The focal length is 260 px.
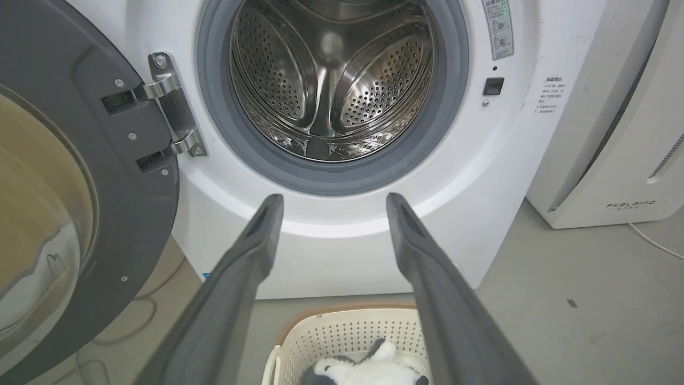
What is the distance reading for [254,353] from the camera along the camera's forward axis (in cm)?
53.8

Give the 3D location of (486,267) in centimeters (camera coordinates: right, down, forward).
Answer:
(31.0, 17.1, 54.5)

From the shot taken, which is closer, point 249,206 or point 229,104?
point 229,104

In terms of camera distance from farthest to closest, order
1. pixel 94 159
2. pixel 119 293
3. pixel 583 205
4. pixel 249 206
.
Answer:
1. pixel 583 205
2. pixel 249 206
3. pixel 119 293
4. pixel 94 159

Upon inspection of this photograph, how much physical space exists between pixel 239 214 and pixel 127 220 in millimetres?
154

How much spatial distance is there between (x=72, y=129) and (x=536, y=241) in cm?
97.6

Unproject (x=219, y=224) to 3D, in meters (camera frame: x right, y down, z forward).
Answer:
(-0.206, 0.066, 0.451)

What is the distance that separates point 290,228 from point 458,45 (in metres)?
0.372

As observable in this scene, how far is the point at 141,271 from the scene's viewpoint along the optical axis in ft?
1.161

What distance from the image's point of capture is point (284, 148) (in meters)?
0.487

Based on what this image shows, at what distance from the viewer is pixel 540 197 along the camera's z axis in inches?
30.59

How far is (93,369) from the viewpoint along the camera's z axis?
1.714 ft

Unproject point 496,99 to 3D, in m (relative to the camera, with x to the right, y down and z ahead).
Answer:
(0.211, -0.117, 0.346)

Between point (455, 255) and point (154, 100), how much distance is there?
548 millimetres

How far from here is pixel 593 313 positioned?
0.558 metres

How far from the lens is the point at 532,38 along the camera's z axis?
29.1cm

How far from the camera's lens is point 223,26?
292 millimetres

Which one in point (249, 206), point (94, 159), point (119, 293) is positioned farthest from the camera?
point (249, 206)

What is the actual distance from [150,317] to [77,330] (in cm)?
35.3

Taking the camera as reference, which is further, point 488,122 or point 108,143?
point 488,122

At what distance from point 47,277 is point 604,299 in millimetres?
975

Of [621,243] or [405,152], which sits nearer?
[405,152]

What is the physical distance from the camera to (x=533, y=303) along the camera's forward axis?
588mm
